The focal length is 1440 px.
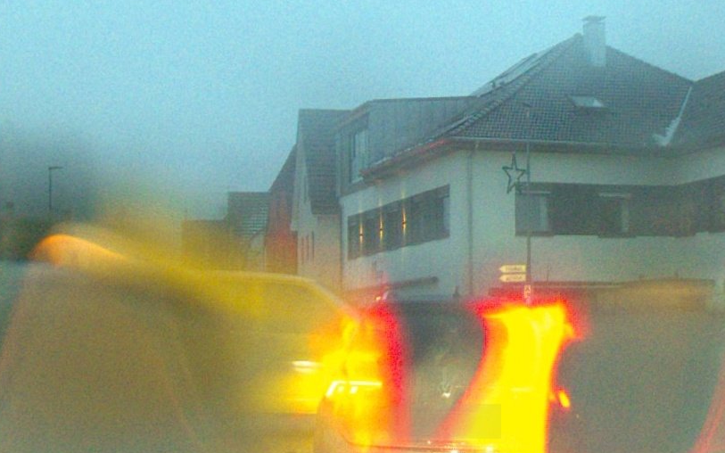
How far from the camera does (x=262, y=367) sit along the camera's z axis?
1755 cm

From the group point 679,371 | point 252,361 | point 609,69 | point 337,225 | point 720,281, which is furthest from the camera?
point 337,225

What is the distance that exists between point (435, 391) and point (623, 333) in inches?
1373

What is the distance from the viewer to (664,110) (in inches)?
2076

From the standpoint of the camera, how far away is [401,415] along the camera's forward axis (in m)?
8.90

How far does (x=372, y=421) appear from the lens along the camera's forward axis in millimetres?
8867

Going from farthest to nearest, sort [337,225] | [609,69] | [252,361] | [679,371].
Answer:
1. [337,225]
2. [609,69]
3. [679,371]
4. [252,361]

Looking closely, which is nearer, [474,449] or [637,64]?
[474,449]

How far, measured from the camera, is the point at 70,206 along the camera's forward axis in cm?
1300

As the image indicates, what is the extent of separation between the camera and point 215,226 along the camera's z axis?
74.3 metres

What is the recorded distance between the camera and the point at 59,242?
42.2ft

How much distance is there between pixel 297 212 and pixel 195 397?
186 ft

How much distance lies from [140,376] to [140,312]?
759 mm

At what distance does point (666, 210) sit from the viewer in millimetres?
49622

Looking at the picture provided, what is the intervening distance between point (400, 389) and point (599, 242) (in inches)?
1612

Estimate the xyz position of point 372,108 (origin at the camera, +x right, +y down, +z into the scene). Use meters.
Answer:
(0.40, -4.47, 57.61)

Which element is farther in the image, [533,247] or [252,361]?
[533,247]

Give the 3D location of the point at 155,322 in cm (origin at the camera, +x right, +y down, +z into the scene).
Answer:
(-253, 112, 1765)

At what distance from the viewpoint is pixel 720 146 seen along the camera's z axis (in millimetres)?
46701

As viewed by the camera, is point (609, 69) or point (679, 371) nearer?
point (679, 371)

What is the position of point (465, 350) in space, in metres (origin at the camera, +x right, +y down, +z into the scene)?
(0.64, 0.73, 8.89)

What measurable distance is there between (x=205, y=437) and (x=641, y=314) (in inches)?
1080

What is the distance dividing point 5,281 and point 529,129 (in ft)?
123
